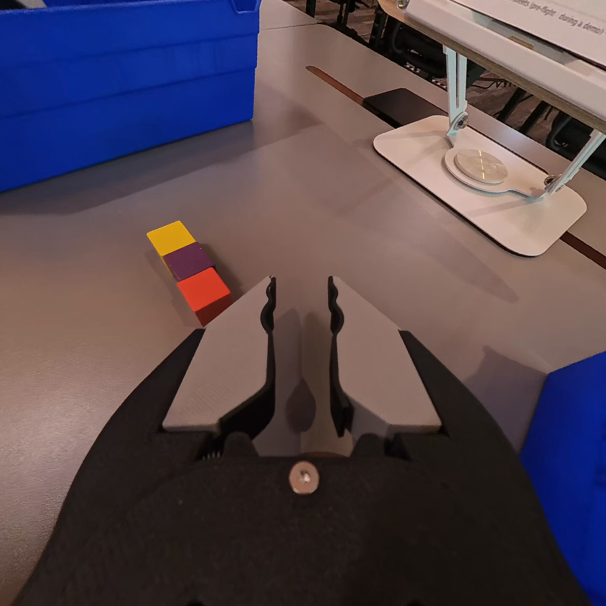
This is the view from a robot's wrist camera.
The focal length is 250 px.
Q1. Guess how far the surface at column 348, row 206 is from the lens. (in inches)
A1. 10.0 in

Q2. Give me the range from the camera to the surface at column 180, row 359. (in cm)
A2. 8.1 cm

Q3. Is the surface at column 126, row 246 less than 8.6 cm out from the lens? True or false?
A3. False

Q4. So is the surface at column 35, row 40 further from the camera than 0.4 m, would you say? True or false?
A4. False

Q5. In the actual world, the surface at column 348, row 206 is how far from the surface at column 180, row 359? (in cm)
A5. 22.5 cm

